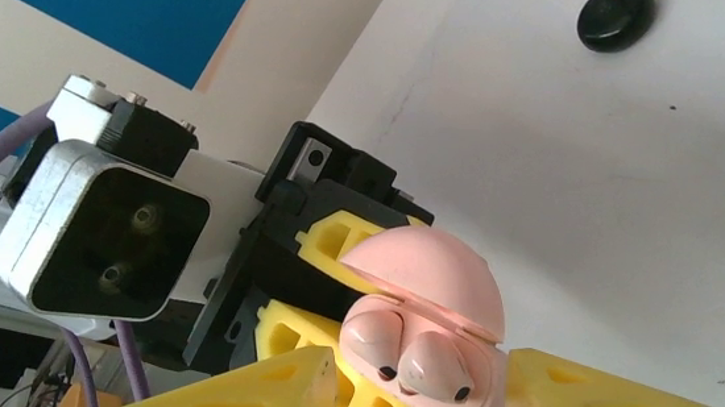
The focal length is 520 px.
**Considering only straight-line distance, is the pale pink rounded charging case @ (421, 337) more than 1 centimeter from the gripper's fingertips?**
yes

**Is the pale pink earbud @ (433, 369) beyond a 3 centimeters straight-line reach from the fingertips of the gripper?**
no

